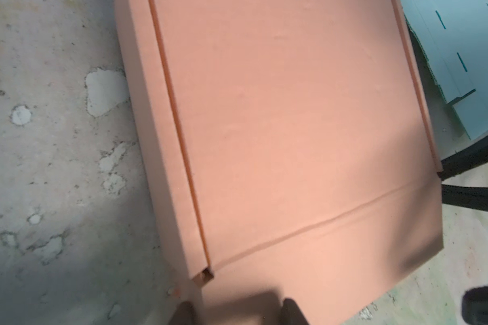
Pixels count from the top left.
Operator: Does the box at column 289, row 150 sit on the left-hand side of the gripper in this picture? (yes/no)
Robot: no
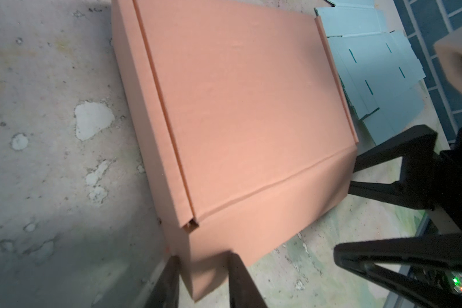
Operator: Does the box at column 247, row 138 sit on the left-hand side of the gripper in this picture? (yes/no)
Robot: no
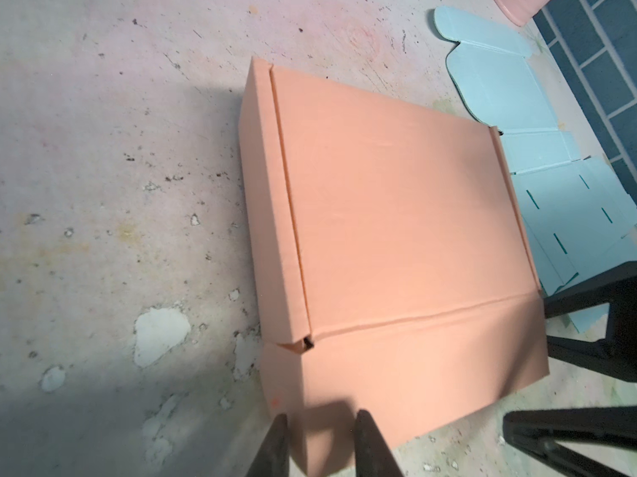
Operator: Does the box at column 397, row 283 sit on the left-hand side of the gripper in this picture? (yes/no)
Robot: no
